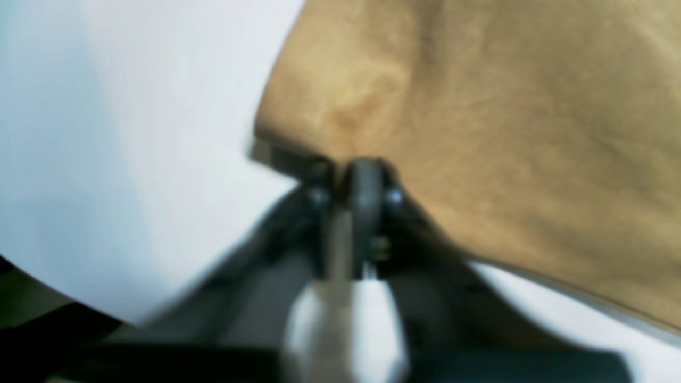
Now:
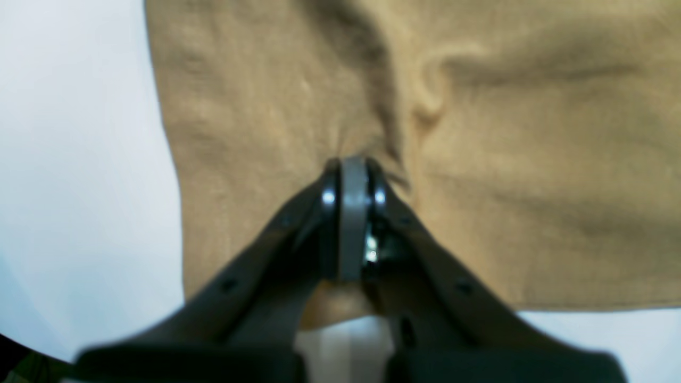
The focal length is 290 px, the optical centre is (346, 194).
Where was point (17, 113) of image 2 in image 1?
[249, 57]
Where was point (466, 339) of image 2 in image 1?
on the gripper
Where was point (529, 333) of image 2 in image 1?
on the gripper
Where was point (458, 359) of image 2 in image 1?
on the gripper
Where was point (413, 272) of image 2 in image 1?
on the gripper
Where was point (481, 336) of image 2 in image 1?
on the gripper
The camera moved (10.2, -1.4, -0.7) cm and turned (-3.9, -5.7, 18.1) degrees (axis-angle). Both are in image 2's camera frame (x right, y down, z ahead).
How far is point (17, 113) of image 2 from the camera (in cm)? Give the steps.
Same point in image 1: (249, 57)
Lens distortion: too large to triangulate
Depth ≈ 12.5 cm
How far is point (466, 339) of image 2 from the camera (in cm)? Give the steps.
Same point in image 1: it moves with the camera, so can't triangulate
Depth ≈ 5.3 cm
